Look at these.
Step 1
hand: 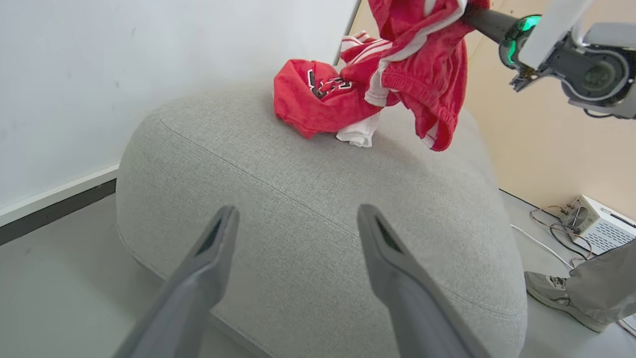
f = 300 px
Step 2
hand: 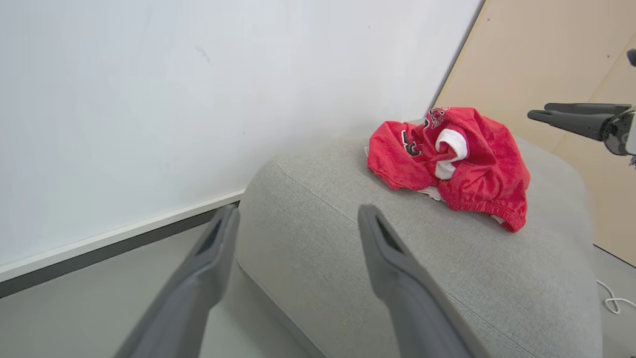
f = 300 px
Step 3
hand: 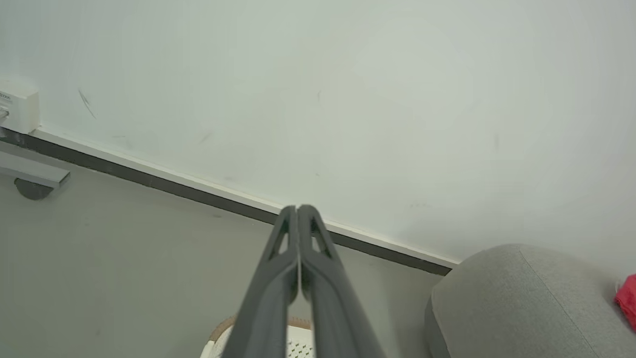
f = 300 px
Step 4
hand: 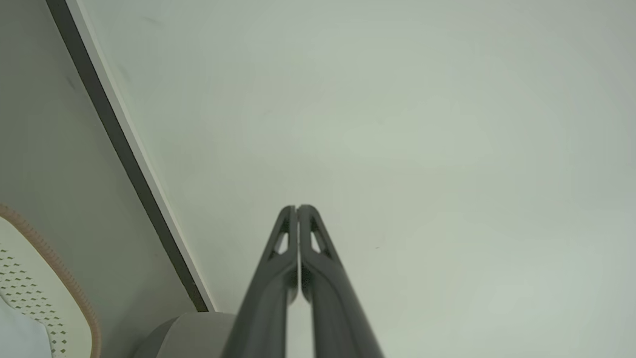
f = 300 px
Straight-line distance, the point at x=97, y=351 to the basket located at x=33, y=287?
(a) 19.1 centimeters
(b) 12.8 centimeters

b

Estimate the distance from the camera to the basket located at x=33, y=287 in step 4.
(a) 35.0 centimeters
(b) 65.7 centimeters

a

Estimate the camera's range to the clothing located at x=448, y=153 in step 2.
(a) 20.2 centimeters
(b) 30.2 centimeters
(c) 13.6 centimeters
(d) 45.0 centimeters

d

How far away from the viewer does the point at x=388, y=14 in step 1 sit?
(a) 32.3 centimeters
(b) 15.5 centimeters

a

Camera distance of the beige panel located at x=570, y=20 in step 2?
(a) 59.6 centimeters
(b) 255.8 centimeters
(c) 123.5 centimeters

c

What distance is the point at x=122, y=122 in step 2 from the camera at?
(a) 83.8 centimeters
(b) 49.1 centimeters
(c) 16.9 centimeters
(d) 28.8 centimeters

b

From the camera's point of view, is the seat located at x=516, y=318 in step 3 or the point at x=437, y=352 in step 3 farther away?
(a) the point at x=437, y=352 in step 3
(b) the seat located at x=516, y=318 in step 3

a

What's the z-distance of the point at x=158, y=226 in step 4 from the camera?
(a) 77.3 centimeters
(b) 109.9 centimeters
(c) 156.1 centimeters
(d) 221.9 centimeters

a

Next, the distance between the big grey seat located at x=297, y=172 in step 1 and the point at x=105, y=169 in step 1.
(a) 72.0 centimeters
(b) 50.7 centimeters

b

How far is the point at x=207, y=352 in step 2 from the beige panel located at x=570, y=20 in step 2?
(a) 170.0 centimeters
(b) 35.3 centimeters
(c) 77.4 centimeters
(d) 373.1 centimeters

a

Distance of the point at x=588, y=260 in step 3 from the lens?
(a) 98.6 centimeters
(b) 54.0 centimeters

a

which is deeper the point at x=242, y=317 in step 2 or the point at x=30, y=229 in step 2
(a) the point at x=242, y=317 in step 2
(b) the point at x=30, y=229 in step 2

a

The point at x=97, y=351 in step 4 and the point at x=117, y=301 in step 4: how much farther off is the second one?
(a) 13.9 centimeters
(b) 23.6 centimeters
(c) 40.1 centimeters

b

